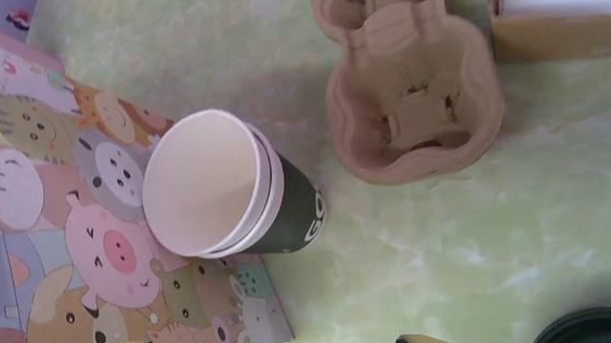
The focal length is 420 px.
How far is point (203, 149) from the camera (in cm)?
28.7
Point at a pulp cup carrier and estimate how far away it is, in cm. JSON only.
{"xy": [405, 73], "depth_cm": 29.7}
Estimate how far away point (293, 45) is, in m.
0.391
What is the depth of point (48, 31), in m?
0.660
